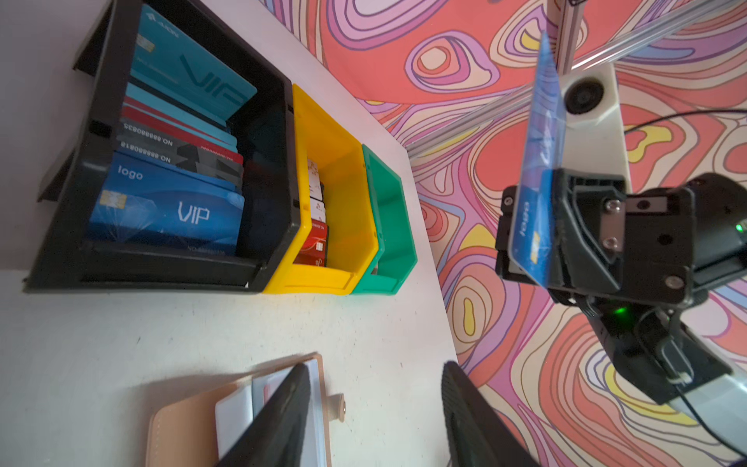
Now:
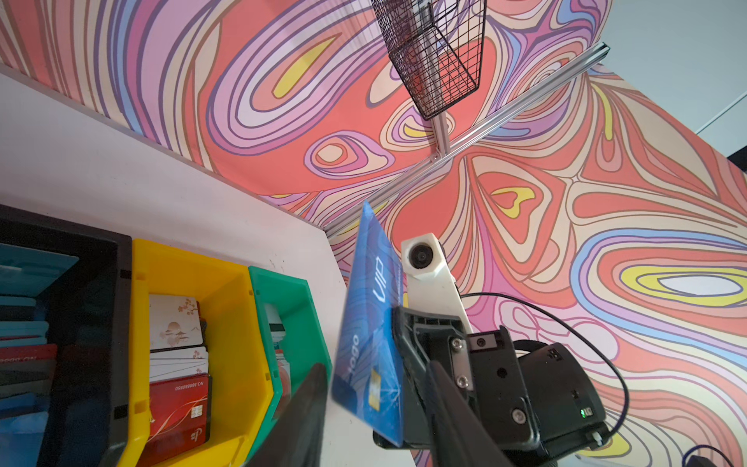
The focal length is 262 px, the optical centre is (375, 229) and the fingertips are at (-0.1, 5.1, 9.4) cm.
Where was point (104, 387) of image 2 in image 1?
[279, 189]
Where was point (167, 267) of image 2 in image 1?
[308, 121]
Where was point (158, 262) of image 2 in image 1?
[304, 114]
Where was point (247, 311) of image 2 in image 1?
[360, 181]
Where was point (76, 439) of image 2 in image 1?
[260, 224]
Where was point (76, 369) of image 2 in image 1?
[256, 177]
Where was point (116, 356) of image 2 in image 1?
[290, 166]
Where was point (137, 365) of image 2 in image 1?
[302, 178]
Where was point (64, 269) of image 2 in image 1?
[246, 99]
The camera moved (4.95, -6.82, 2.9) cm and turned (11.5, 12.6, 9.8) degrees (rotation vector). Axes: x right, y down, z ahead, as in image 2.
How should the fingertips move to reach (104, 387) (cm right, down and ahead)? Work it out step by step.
In image 1: (279, 189)
Lens distortion: small, but non-square pixels can throw off triangulation
Depth by eye ≈ 16.4 cm
Right of the camera ≈ -17.0 cm
Down from the camera ≈ 9.2 cm
Offset = (right, down, depth) - fingertips = (-17.0, 9.2, 16.4) - (-0.1, 5.1, 9.4) = (-16.9, 4.1, 7.0) cm
Would the fingertips close on that exact spot? no
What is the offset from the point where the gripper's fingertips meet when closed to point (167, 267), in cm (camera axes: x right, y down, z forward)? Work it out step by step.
In image 1: (308, 121)
Lens distortion: small, but non-square pixels can throw off triangulation
Depth by eye ≈ 25.0 cm
Right of the camera ≈ -19.9 cm
Down from the camera ≈ 3.3 cm
Offset = (right, down, depth) - fingertips = (-19.9, 3.3, 25.0) - (-0.1, 5.1, 9.4) = (-19.8, -1.8, 15.6) cm
Would the fingertips close on that exact spot? no
